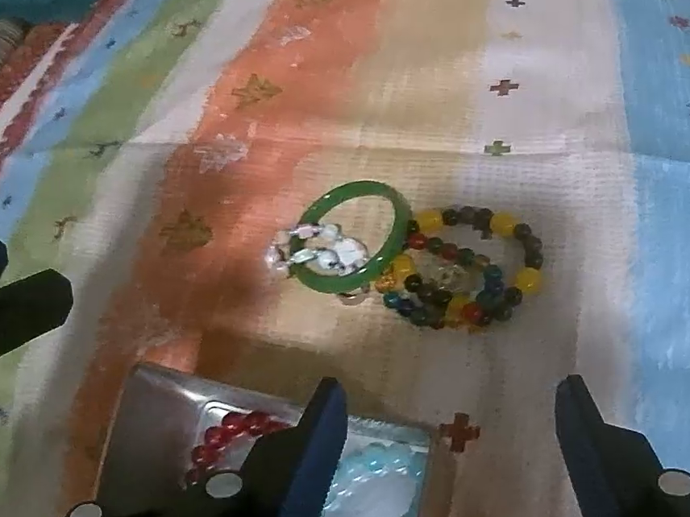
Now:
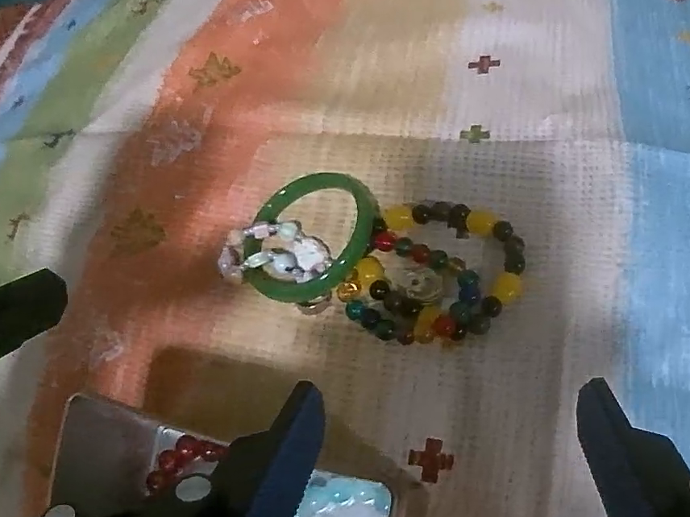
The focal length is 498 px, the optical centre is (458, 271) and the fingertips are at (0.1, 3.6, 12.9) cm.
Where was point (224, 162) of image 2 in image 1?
[269, 171]
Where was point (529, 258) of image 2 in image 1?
[546, 255]
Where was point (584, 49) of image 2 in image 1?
[595, 72]
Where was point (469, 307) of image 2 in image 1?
[493, 297]
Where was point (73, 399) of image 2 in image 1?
[131, 377]
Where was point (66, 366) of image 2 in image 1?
[114, 352]
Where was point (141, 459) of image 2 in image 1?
[186, 436]
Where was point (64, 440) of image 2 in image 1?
[119, 416]
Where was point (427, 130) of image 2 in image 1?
[455, 144]
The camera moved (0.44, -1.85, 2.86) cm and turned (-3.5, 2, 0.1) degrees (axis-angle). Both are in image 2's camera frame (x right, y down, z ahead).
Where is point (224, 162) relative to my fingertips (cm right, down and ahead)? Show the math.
Same point in image 1: (269, 171)
Lens distortion: too large to triangulate
Depth ~ 26.4 cm
Right of the camera ~ -13.8 cm
Down from the camera ~ -6.4 cm
Offset = (right, down, depth) - fingertips = (-13.8, -6.4, 26.4) - (0.1, 3.6, 12.9) = (-13.9, -10.0, 13.5) cm
Between the fingers? no
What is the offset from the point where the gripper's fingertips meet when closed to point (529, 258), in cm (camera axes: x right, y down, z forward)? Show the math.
Same point in image 1: (546, 255)
Lens distortion: small
Corrected for the turn = (546, 255) rotated by (3.5, -2, -0.1) degrees = (528, 224)
Shift in y = 224 - 258 = -34 px
Pixels from centre = 224 - 271 = -47 px
Depth = (focal length * move down - pixels from centre * move ahead) / shift = (498 * (-1.85) - (-47) * 2.86) / (-34) = (-921.3 - (-134.42)) / (-34) = -786.88 / (-34) = 23.1 cm
Right of the camera = (x - centre x) * depth / focal length = (529 - 458) * 23.1 / 498 = 3.3 cm
Down from the camera = (y - centre y) * depth / focal length = (258 - 271) * 23.1 / 498 = -0.6 cm
Offset = (right, down, depth) - fingertips = (3.3, -0.6, 23.1) - (0.1, 3.6, 12.9) = (3.2, -4.2, 10.2) cm
Between the fingers? no
